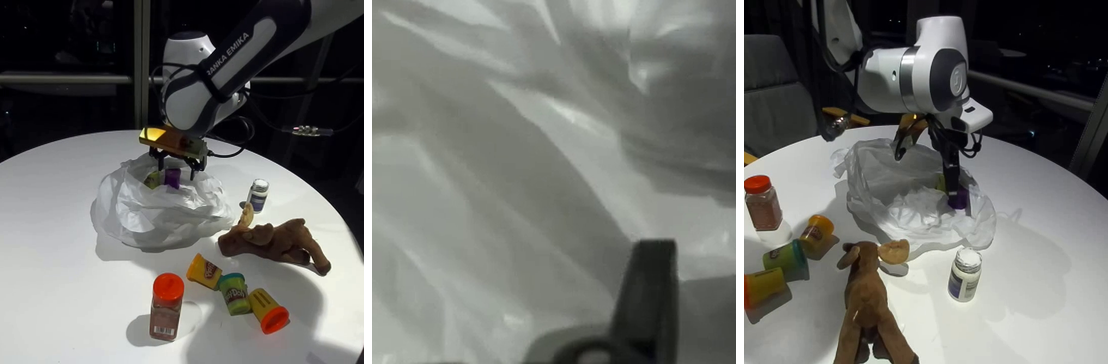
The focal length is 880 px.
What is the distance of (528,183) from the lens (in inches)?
8.04

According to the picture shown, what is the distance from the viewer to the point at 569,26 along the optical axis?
7.17 inches

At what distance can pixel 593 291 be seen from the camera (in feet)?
0.70

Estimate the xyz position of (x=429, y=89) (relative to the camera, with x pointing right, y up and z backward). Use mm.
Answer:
(-25, 20, -197)

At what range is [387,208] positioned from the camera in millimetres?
212

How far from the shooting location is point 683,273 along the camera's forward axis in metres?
0.21

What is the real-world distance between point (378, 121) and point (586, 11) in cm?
5.4

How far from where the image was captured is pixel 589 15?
0.18 m

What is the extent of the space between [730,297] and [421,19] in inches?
3.70

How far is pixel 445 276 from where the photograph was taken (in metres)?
0.22

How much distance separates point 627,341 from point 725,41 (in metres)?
0.08

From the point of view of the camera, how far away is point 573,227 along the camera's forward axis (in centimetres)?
20.7

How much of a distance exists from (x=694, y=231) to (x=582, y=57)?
0.163ft

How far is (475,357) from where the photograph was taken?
23.1 cm

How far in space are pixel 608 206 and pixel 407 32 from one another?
57 millimetres

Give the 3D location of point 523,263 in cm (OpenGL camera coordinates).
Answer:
(-0.6, -1.9, -21.3)

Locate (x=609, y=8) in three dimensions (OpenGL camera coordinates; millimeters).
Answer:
(11, 35, -179)
